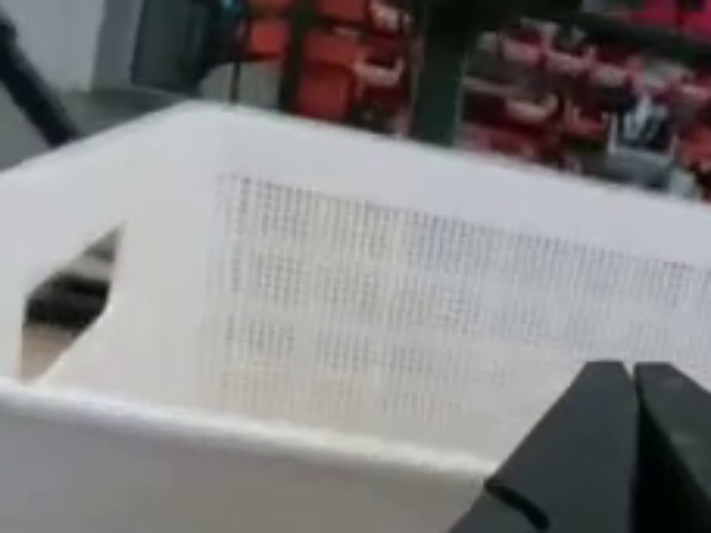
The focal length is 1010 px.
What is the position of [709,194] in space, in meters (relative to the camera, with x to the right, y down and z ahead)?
(0.807, -0.163, 2.200)

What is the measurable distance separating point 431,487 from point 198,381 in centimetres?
28.4

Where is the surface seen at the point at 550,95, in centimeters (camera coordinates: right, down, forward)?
(43.8, -38.3, 220.6)

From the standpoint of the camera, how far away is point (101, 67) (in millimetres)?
5056

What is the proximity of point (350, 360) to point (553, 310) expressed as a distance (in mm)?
82

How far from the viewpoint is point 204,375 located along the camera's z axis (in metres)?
0.394

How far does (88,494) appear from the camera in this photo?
11.8cm

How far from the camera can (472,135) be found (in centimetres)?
227.1

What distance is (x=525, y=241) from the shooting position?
393 millimetres

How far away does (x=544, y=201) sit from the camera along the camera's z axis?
39.0 centimetres

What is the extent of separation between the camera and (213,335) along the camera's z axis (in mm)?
393

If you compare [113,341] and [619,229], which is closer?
[113,341]

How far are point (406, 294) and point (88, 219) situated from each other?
0.546 feet

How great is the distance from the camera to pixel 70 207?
0.790ft

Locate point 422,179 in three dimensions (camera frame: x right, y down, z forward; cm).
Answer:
(2.7, -3.4, 39.1)

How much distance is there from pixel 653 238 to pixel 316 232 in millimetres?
133

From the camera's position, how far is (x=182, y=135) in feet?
1.183

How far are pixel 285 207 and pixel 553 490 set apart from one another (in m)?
0.324

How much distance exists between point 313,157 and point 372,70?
203.8cm
